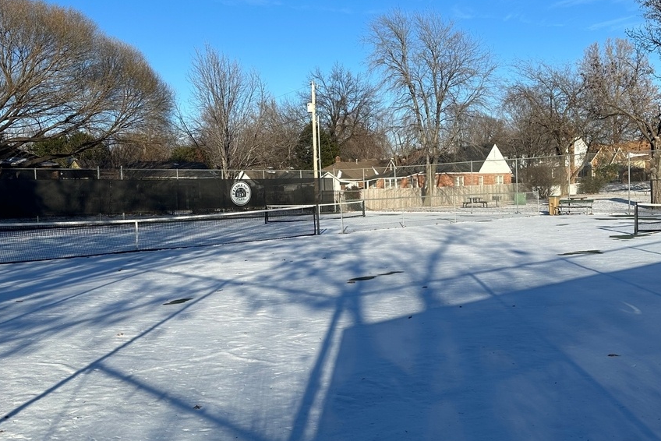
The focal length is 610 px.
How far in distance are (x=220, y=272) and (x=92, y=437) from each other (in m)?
8.53

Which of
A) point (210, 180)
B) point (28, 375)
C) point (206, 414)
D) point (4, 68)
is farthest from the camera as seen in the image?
point (4, 68)

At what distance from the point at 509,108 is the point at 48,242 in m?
50.3

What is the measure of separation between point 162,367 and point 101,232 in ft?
63.7

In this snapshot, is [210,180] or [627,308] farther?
[210,180]

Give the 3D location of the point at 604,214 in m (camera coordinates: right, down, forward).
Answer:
(12.07, -0.26, 26.28)

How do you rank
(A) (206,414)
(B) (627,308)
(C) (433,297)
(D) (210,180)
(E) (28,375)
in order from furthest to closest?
(D) (210,180) → (C) (433,297) → (B) (627,308) → (E) (28,375) → (A) (206,414)

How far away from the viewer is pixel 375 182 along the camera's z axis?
6474cm

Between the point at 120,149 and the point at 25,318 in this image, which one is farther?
the point at 120,149

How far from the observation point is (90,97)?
36025 mm

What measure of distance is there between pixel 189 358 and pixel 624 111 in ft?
92.4

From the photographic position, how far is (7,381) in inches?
254

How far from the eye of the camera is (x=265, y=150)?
168 ft

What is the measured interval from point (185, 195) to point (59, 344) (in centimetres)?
2166

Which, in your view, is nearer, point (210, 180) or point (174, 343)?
point (174, 343)

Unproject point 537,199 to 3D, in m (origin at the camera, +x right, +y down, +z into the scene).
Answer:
(12.34, -1.23, 35.75)

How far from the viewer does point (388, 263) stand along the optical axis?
13809 millimetres

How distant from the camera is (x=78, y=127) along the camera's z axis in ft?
120

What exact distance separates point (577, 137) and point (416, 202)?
21562 millimetres

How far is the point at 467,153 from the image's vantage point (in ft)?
210

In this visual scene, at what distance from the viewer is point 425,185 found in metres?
50.8

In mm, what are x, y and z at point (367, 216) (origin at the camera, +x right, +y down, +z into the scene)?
(2079, -235, 33878)

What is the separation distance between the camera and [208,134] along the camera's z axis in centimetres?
4660
